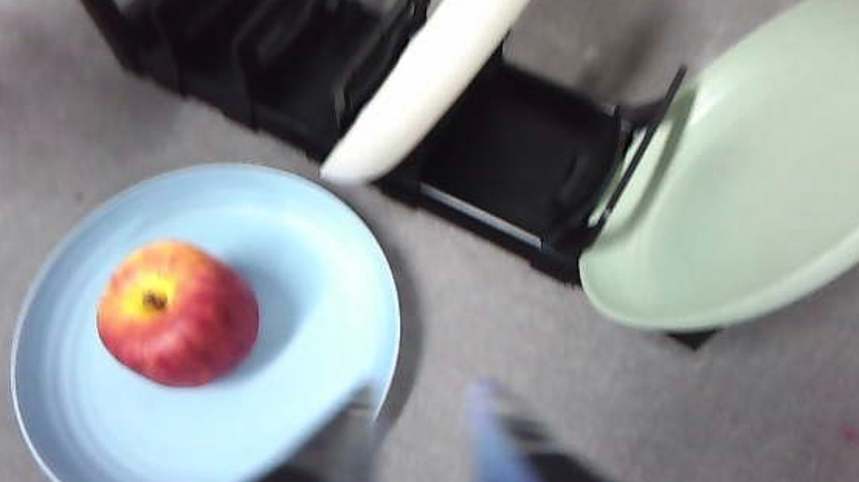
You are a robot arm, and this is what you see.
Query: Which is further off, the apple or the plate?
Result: the plate
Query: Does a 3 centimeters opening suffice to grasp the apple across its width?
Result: nope
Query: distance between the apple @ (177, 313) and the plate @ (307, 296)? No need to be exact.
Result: 9 centimeters
